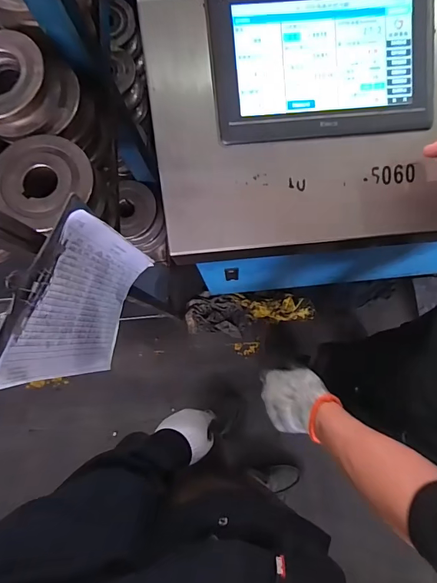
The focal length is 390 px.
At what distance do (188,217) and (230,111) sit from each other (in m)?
0.14

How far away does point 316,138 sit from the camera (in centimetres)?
49.8

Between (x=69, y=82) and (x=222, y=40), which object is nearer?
(x=222, y=40)

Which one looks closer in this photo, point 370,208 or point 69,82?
point 370,208

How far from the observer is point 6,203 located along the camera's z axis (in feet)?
1.86

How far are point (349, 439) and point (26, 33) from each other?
70.5cm

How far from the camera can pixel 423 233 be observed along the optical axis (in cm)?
55.6

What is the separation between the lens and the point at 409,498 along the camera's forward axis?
34.9cm

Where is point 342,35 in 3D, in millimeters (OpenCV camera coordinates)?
(157, -319, 481)

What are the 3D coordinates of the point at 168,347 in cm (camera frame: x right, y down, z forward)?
(-19.4, 23.2, 162.6)

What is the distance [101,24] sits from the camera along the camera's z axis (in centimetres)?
75.5

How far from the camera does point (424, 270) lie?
1.26 metres

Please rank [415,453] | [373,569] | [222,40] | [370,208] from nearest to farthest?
[415,453], [222,40], [370,208], [373,569]

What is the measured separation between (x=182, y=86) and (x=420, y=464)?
0.49m

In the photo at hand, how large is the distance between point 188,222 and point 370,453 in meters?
0.35

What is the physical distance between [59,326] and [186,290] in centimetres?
103.6

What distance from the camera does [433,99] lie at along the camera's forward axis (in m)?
0.50

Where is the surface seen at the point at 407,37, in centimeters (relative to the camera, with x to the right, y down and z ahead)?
(24.3, -32.4, 48.5)

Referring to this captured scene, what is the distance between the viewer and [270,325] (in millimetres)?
1505

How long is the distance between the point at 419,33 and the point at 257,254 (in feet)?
1.15

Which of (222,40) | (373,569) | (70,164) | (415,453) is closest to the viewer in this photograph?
(415,453)

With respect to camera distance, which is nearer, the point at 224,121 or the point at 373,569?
the point at 224,121

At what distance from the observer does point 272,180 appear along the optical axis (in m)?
0.52
